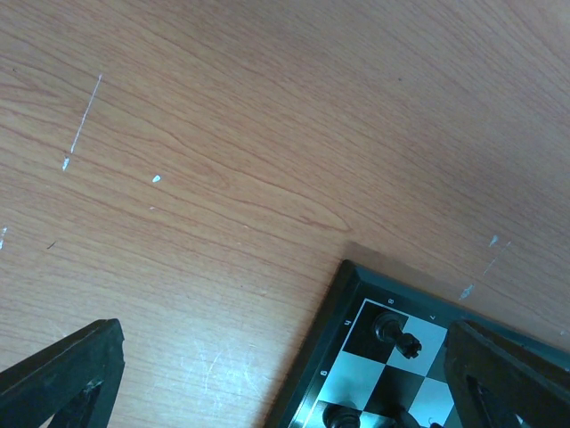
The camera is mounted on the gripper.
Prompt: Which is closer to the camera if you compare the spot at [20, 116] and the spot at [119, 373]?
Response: spot at [119, 373]

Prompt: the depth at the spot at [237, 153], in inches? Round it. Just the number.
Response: 7

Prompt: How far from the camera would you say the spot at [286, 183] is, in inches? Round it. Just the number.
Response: 7

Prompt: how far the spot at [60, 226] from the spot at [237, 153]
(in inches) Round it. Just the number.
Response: 4

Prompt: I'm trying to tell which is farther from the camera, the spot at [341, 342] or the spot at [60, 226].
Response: spot at [341, 342]

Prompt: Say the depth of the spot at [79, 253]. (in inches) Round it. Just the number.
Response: 7

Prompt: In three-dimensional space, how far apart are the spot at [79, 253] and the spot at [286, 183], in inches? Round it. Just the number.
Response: 4

